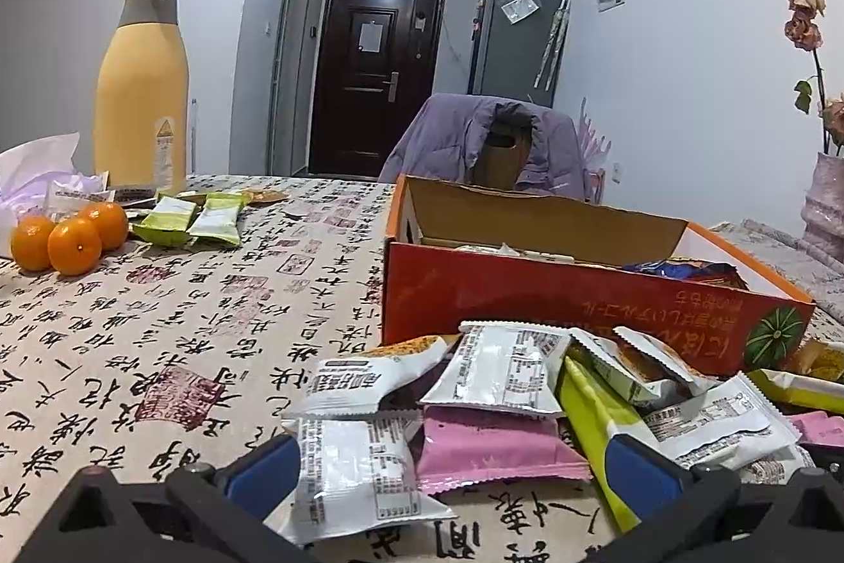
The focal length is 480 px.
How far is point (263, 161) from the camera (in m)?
3.171
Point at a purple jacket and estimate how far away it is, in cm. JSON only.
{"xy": [452, 137], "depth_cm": 124.1}
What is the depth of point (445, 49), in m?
4.156
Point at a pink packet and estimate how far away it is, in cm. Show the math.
Position in the image: (490, 445)
Edges: (420, 452), (561, 439)
Size in the image = sqrt((561 - 420)**2 + (452 - 439)**2) = 142 px
Actual size ~ 6.0 cm
Depth = focal length * actual size / size in the image = 480 * 6.0 / 142 = 20.3 cm
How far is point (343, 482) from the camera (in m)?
0.153
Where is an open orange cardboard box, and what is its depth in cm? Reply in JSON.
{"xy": [586, 304], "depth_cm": 27.7}
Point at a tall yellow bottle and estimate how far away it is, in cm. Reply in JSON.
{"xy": [141, 86], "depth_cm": 44.8}
